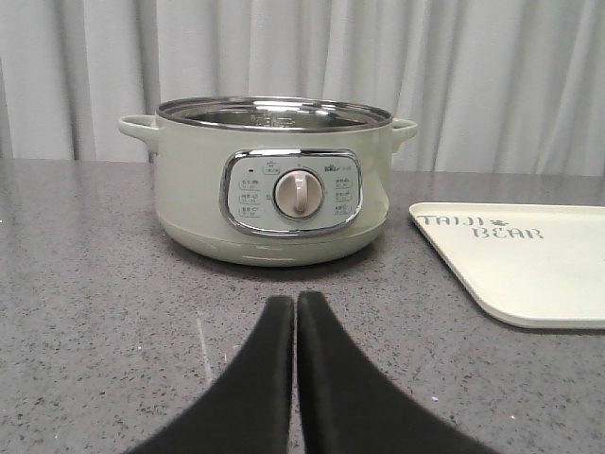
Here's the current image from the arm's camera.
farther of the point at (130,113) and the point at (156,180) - the point at (130,113)
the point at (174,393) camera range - 11.0in
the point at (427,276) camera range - 17.1in
